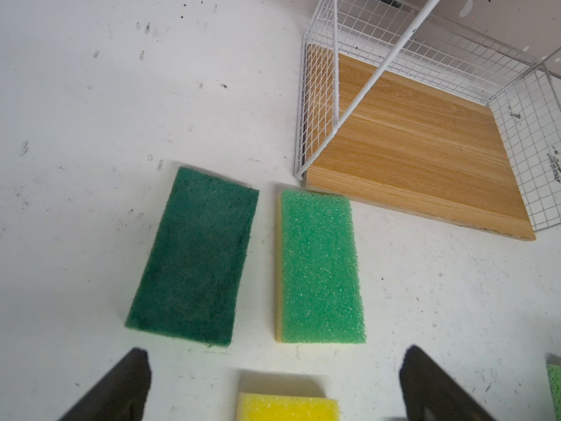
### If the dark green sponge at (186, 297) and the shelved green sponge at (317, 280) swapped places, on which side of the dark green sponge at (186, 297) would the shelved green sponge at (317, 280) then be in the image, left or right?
Left.

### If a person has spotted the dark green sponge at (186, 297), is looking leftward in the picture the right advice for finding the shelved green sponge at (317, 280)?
No.

